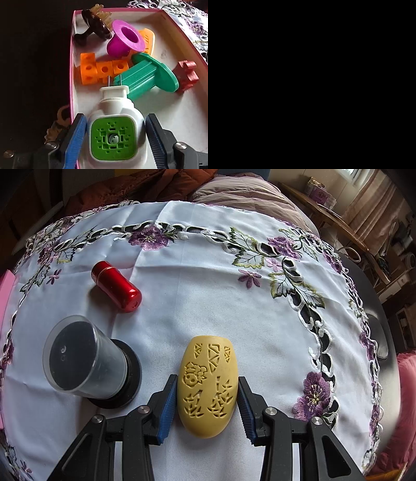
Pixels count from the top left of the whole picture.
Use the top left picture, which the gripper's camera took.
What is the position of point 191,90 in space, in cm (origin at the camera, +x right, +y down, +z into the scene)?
(12.8, 1.1, 19.1)

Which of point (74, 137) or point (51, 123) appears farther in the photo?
point (51, 123)

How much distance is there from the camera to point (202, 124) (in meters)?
0.161

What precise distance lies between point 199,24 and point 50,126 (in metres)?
0.421

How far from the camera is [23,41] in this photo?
251mm

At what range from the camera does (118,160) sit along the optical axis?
3.77 inches

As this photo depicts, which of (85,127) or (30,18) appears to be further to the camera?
(30,18)

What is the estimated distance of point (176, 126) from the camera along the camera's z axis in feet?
0.529

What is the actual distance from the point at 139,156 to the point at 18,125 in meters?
0.147

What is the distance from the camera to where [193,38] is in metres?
0.283

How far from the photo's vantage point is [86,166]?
0.136 meters

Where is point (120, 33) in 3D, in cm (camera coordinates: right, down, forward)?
(2.1, -6.6, 18.1)

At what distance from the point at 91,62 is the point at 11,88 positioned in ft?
0.410

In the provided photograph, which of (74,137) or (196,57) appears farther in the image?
(196,57)

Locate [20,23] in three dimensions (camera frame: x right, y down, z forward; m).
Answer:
(-0.201, -0.140, 0.289)

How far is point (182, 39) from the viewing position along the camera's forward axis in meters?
0.234

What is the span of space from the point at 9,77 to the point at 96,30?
15.5 centimetres

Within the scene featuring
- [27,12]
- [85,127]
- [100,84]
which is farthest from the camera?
[27,12]

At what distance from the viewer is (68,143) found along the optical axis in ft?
0.269

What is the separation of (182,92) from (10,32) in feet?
1.158

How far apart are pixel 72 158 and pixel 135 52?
152 mm

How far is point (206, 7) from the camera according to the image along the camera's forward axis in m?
0.499

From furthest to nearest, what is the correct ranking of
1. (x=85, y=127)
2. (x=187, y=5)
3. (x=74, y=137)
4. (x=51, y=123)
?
(x=187, y=5)
(x=51, y=123)
(x=85, y=127)
(x=74, y=137)
